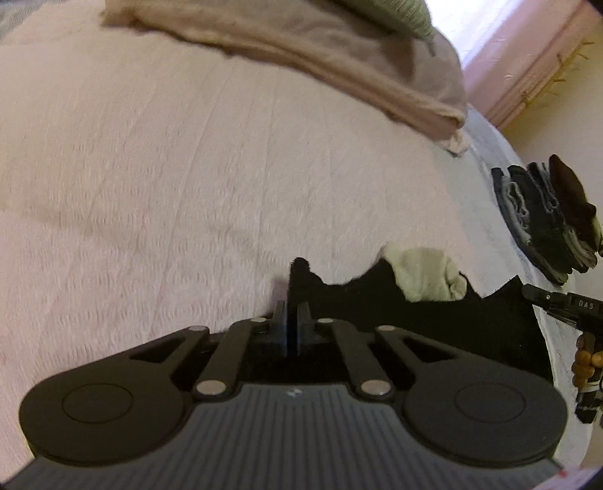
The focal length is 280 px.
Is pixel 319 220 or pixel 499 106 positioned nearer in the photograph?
pixel 319 220

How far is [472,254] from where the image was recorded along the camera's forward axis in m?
0.353

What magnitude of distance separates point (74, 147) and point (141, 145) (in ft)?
0.217

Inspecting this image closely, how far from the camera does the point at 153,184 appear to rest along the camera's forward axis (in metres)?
0.199

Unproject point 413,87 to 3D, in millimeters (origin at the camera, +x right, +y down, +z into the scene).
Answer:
(196, -274, 400)

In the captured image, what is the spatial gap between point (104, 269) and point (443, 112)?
1.771 feet

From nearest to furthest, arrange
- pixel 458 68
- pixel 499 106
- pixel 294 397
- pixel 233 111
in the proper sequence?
pixel 294 397 → pixel 233 111 → pixel 458 68 → pixel 499 106

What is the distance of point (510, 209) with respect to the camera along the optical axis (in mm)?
539

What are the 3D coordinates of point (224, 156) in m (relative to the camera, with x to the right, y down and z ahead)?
(-0.068, -0.082, 0.242)

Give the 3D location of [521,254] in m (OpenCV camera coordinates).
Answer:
(0.477, 0.016, 0.470)

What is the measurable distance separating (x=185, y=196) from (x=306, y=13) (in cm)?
34.8

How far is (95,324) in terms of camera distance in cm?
13.0

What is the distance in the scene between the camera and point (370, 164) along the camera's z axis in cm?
33.4

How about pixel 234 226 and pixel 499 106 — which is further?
pixel 499 106

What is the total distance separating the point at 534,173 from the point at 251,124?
2.231ft

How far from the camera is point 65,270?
0.135 metres

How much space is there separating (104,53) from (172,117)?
0.184 m

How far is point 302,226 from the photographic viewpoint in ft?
0.781

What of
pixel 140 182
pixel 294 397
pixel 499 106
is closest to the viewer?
pixel 294 397

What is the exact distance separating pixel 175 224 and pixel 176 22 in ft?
1.085

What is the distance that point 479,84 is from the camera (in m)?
1.260

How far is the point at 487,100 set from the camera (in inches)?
52.56

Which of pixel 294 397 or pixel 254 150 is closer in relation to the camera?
pixel 294 397
